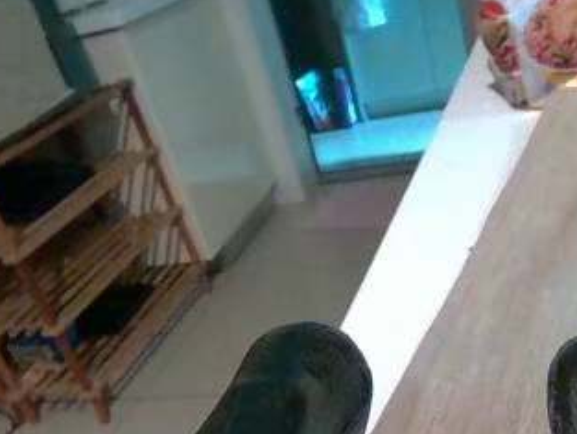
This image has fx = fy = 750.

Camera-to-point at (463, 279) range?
Maybe 11.5 in.

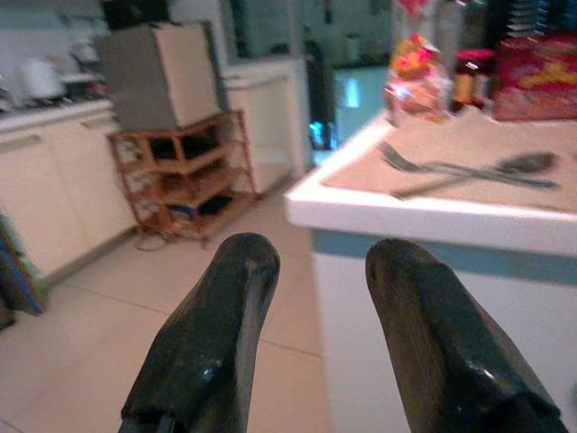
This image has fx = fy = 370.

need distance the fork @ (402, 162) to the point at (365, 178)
I get 2.4 in.

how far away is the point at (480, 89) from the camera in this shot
It's 24.4 in away.

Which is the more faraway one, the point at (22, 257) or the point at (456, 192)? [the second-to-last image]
That would be the point at (22, 257).

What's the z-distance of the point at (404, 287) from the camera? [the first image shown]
It's 12.2 in away.

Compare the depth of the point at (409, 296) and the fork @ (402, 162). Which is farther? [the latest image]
the fork @ (402, 162)

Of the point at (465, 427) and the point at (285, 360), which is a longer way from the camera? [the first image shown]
The point at (465, 427).

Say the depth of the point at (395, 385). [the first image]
Close to 9.8 in.

